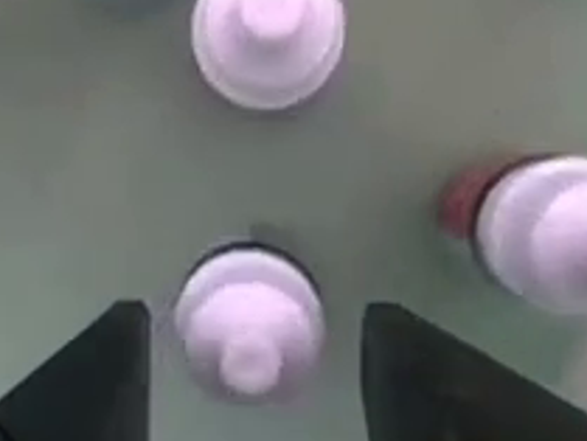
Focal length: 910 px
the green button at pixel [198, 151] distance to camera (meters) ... Green button not found
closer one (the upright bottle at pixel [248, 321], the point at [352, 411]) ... upright bottle at pixel [248, 321]
